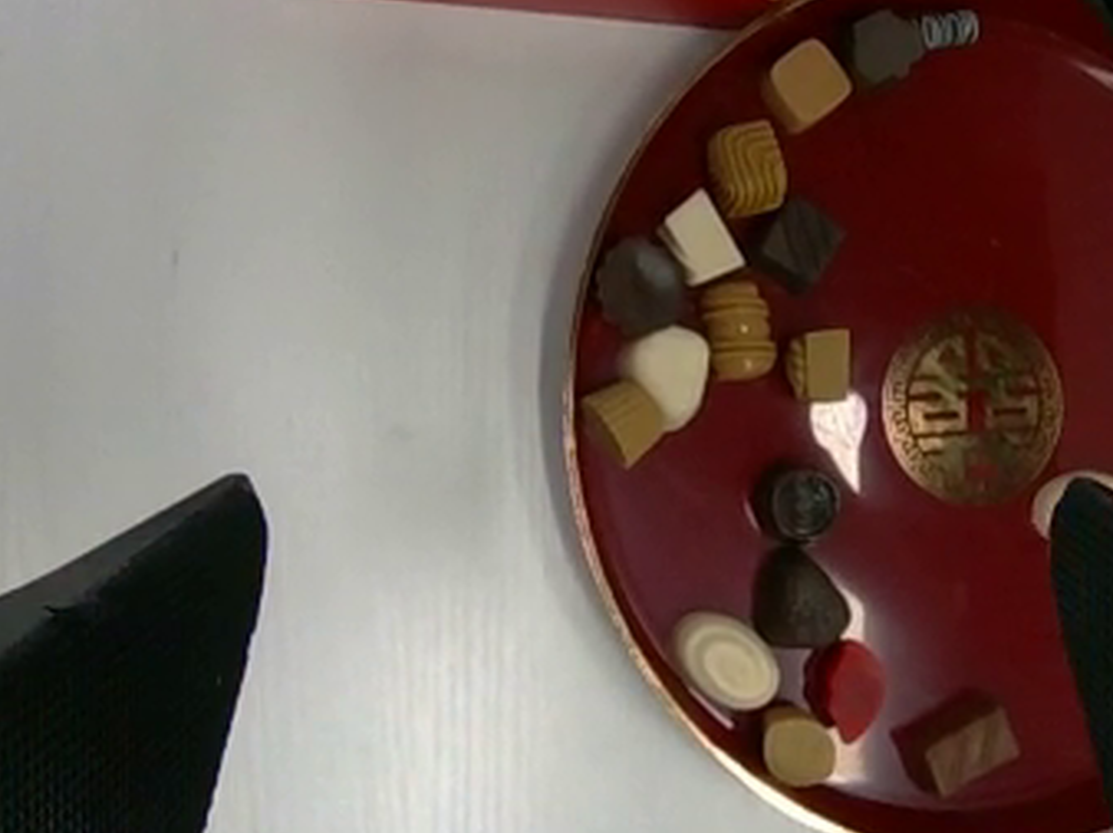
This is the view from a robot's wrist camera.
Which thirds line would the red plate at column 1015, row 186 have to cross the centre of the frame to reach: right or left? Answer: left
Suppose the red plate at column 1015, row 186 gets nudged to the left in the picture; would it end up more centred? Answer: yes
